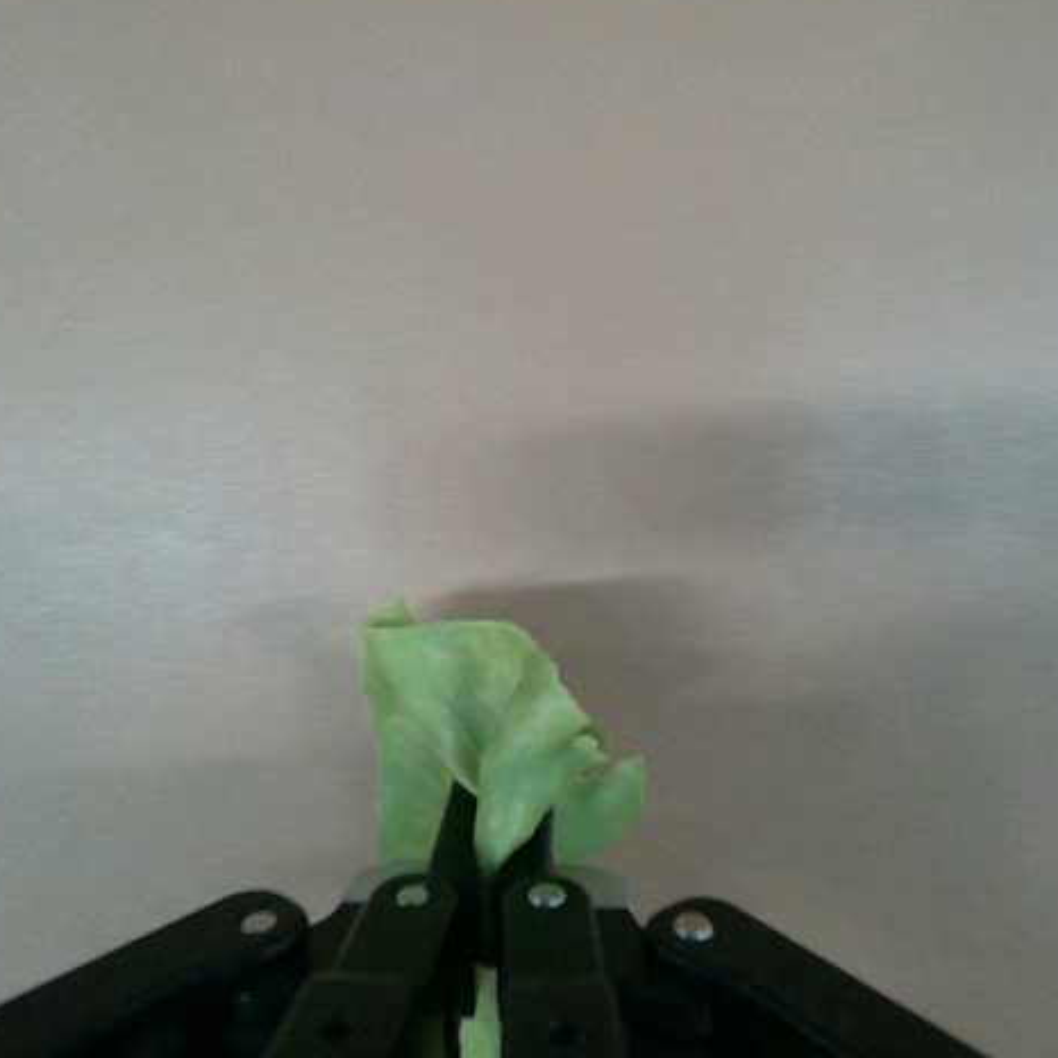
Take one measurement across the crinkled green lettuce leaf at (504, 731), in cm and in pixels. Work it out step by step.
True span ≈ 3.8 cm
Endpoints: (504, 623), (504, 861)
Span in pixels = 861 - 623 = 238 px
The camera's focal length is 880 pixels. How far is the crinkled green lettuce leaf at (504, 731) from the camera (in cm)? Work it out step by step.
Distance from the camera = focal length · true span / span in pixels = 880 · 3.8 / 238 = 14.1 cm
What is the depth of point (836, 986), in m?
0.099
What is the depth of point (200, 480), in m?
0.196
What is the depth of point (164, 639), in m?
0.196
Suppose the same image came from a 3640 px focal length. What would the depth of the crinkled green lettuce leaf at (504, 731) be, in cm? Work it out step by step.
Distance from the camera = focal length · true span / span in pixels = 3640 · 3.8 / 238 = 58.1 cm
